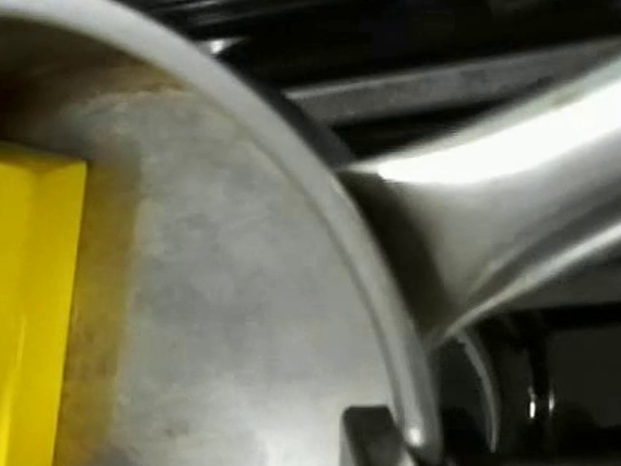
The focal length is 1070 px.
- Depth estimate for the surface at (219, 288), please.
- 0.221m.
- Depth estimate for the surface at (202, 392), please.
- 0.226m.
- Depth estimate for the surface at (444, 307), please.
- 0.178m.
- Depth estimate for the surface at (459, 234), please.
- 0.173m.
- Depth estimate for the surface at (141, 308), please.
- 0.226m.
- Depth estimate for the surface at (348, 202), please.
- 0.162m.
